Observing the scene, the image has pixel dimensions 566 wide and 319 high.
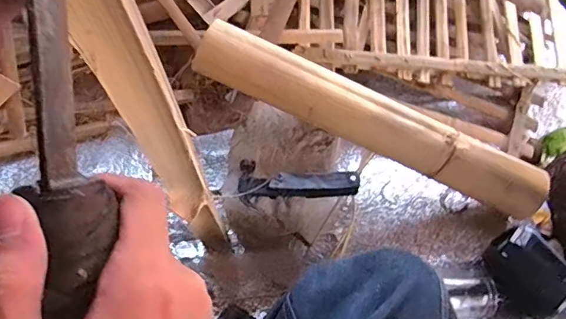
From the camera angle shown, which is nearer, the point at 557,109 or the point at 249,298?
the point at 249,298

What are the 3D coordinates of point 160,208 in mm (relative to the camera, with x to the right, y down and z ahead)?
(-51, 21, 200)

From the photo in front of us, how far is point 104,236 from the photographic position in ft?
0.61

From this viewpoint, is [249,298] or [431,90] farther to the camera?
[431,90]

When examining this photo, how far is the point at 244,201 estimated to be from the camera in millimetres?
616

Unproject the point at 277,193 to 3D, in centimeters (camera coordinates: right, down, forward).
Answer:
(-0.7, 4.4, 61.7)

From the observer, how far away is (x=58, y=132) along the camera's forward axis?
0.19 meters

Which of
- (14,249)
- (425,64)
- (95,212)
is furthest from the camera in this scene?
(425,64)

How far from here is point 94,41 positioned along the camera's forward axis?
0.963 ft

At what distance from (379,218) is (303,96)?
0.719 ft

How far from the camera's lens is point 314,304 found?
510 mm

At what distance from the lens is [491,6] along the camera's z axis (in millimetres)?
751

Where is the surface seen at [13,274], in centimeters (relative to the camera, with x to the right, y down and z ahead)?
(-8.8, 3.7, 15.9)

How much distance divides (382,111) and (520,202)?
22.4 centimetres

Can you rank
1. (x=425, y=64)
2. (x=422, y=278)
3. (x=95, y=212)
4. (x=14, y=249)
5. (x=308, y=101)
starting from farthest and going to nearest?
(x=425, y=64)
(x=308, y=101)
(x=422, y=278)
(x=95, y=212)
(x=14, y=249)

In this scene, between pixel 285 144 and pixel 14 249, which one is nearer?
pixel 14 249

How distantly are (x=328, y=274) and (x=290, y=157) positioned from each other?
19.7 centimetres

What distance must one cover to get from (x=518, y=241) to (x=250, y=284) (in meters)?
0.36

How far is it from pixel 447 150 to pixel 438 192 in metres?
0.11

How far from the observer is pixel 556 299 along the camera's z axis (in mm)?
579

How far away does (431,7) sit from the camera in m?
0.76

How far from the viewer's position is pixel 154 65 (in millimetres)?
308

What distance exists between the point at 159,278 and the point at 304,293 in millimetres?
358
